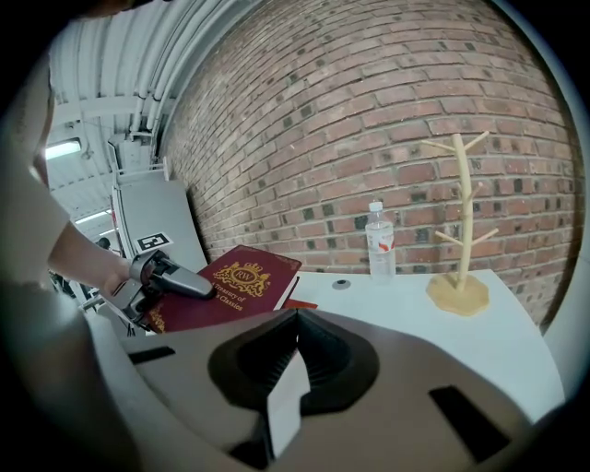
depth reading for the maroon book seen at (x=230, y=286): 0.193 m
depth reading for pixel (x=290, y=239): 0.580 m
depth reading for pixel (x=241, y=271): 0.224 m
